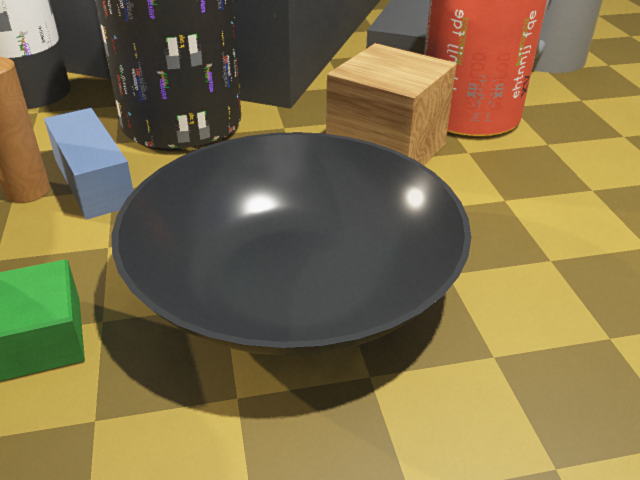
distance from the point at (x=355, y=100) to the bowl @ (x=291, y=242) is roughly 10.2 centimeters
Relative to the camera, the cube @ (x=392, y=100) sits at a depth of 37.9 centimeters.
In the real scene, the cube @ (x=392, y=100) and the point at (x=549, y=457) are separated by 21.3 centimeters, point to point.
